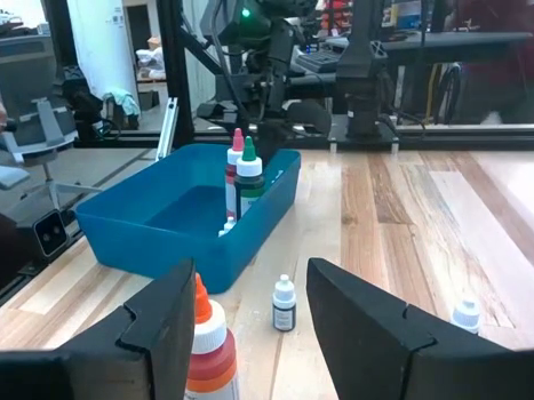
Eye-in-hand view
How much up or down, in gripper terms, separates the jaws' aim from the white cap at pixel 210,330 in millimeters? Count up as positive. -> -69
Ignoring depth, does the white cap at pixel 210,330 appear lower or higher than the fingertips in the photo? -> lower
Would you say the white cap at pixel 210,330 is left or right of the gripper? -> left
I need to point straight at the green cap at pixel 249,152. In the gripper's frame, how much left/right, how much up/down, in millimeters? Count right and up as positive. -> [26, -29]
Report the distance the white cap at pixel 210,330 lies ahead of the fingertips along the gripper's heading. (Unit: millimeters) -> 59
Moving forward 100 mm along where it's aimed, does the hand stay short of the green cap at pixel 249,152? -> yes
